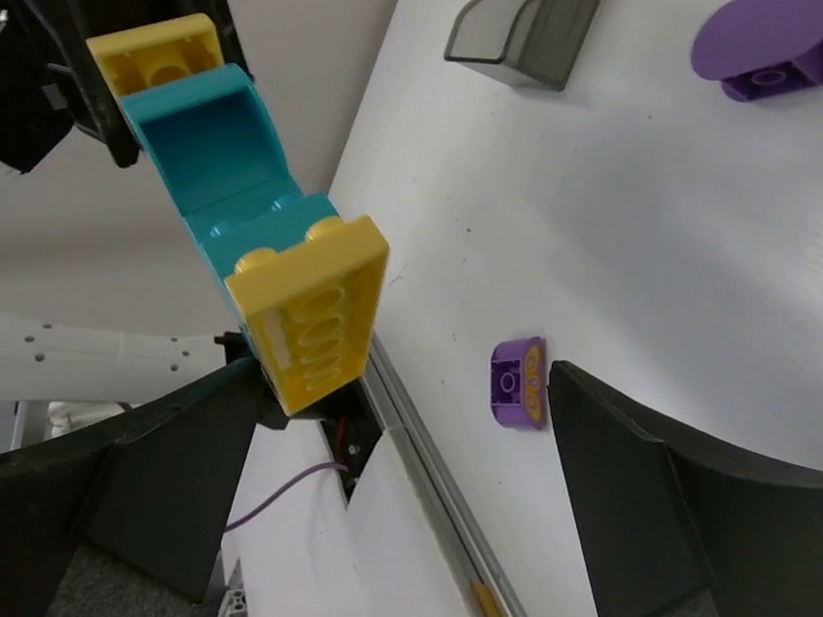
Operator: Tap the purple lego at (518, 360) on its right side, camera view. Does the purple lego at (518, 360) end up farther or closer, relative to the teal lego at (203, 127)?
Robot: closer
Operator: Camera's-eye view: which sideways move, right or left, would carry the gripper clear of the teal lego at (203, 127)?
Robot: right
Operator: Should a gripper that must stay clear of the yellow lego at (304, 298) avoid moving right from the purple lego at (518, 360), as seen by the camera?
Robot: no
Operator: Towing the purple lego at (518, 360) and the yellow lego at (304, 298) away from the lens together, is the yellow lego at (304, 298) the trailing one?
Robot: yes
